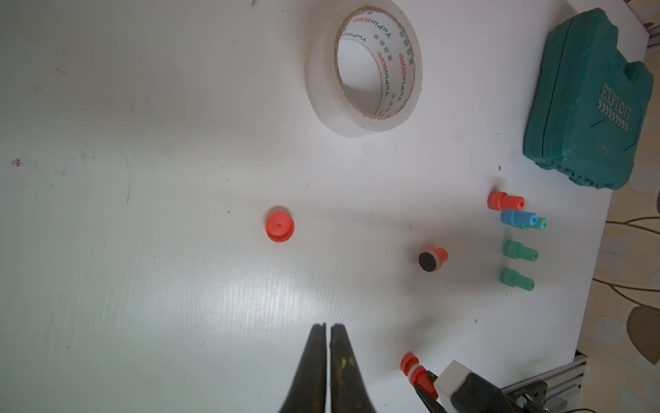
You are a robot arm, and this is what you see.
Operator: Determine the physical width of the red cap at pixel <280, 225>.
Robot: 2.6 centimetres.
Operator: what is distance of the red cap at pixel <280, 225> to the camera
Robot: 21.7 centimetres.
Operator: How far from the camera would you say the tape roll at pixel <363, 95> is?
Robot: 23.7 centimetres.
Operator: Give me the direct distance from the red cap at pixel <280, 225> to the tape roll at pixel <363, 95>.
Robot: 14.9 centimetres.
